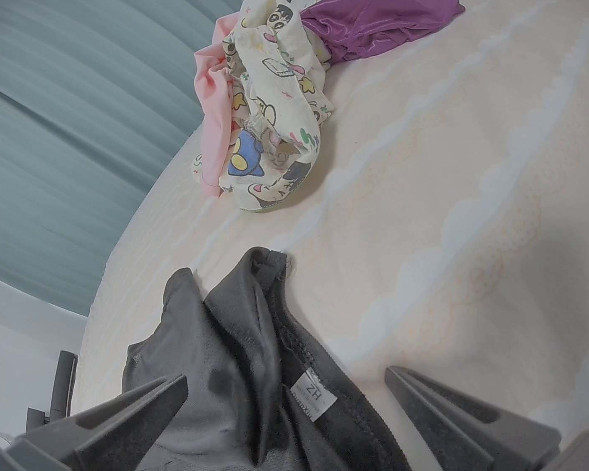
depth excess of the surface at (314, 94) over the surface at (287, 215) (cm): 4.9
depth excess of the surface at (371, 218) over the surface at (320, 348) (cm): 2.1
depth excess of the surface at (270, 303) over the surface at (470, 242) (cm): 3.9
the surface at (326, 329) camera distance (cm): 9.5
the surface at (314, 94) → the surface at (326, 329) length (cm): 21.6
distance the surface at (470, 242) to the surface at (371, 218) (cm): 4.9
